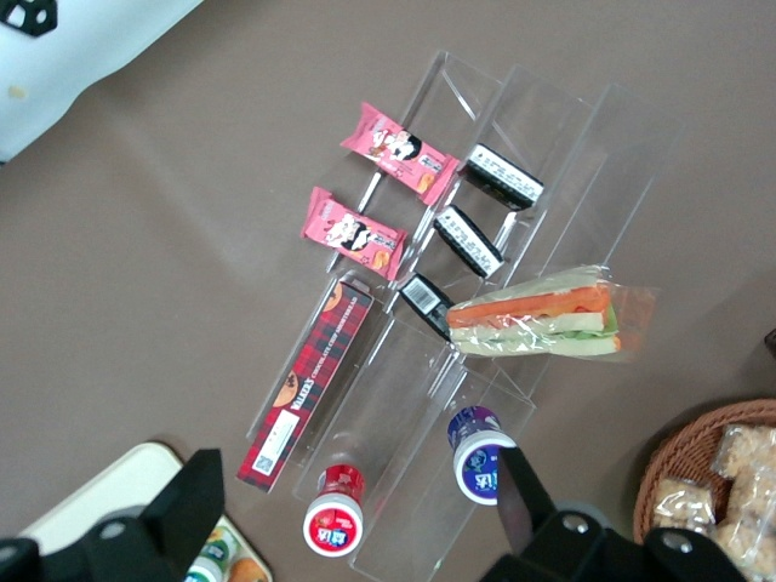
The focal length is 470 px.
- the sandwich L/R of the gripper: Right.
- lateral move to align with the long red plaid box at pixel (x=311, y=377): Left: 0.077 meters.
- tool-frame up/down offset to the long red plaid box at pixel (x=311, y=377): Down: 0.077 meters.
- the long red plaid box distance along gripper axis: 0.319 meters.
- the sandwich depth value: 0.363 meters.
